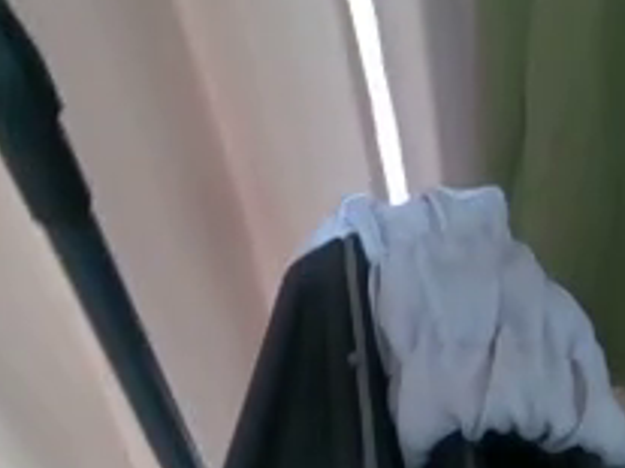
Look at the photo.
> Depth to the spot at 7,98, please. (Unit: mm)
370
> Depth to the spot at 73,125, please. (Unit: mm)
623
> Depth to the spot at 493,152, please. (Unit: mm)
612
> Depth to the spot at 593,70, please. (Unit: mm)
508
